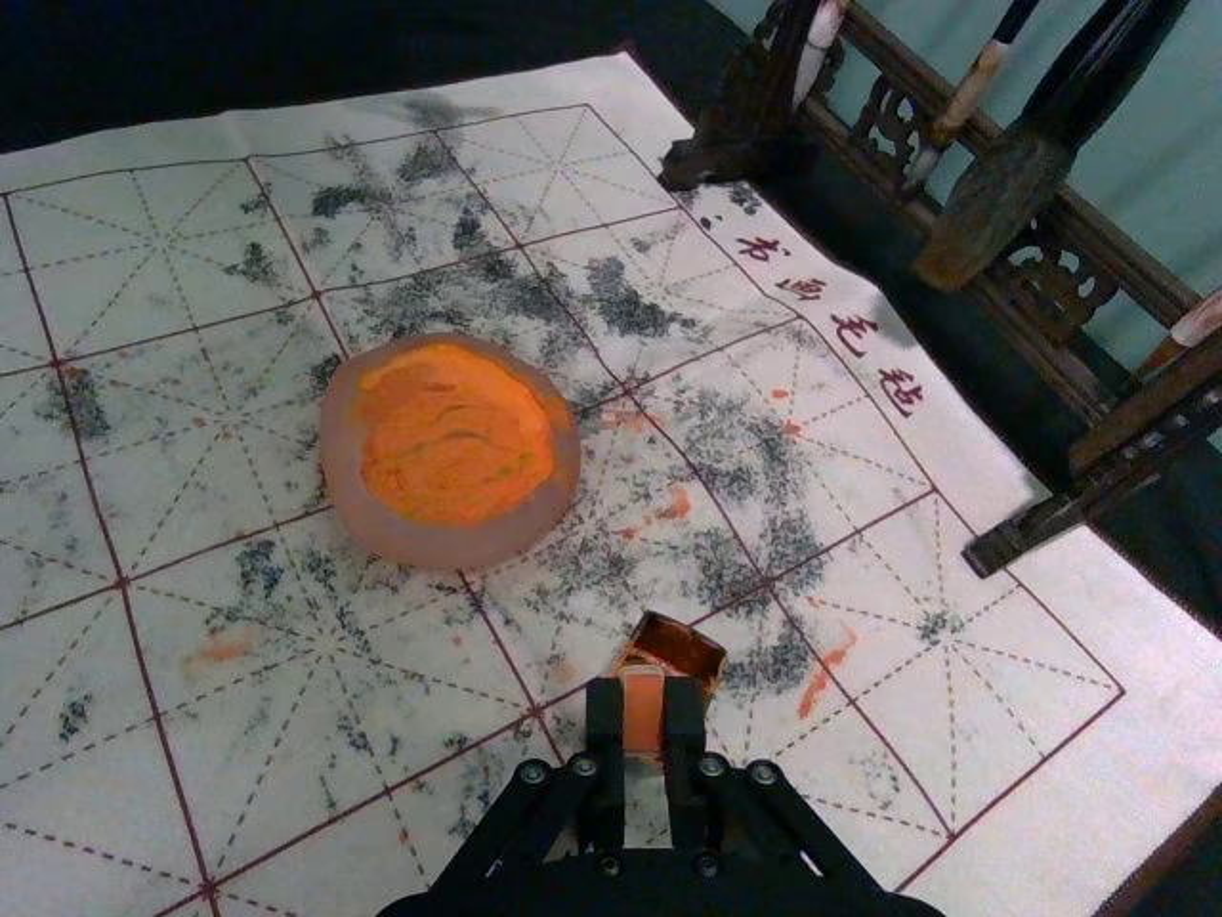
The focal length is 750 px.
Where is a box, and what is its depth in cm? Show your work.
Location: (688, 648)
Edge pixels: (633, 640), (723, 664)
Apparent span = sqrt((723 - 633)**2 + (664 - 640)**2) = 93 px
True span ~ 2.9 cm
Depth = focal length * true span / apparent span = 750 * 2.9 / 93 = 23.4 cm
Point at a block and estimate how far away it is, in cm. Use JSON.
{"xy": [642, 696], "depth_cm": 15.3}
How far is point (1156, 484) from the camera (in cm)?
34.2
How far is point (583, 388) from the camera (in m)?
0.318
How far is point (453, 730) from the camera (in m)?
0.231
